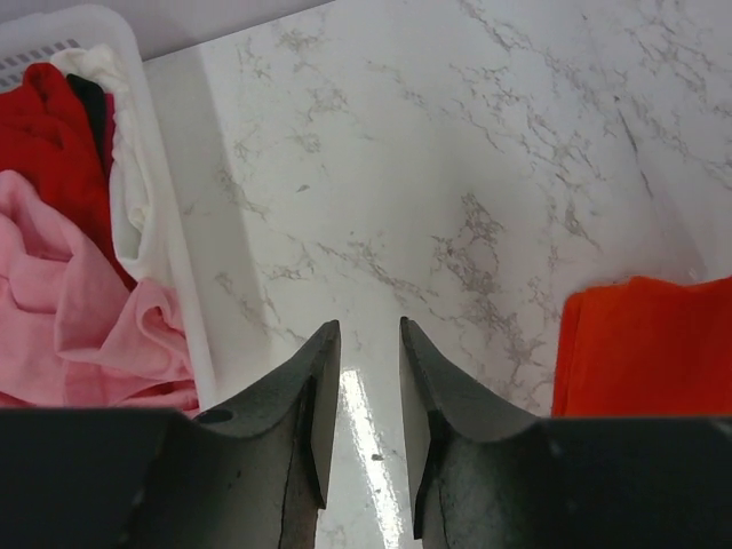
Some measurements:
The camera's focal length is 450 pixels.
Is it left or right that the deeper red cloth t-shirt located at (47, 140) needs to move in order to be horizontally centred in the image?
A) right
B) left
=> A
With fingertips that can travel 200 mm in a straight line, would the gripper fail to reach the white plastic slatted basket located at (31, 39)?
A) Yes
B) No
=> A
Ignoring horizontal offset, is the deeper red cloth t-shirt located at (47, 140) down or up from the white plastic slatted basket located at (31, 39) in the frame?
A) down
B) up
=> A
